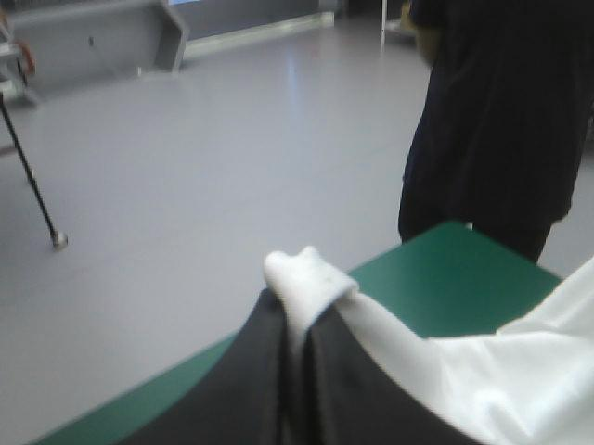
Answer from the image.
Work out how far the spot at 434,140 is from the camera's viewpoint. Around 116.5 centimetres
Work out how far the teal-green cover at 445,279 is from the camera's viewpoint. Around 90.4 centimetres
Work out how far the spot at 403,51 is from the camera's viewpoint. Around 500.6 centimetres
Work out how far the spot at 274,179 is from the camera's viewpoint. Around 282.7 centimetres
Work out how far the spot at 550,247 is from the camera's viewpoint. Around 212.9 centimetres
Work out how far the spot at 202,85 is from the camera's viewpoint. Around 450.8 centimetres
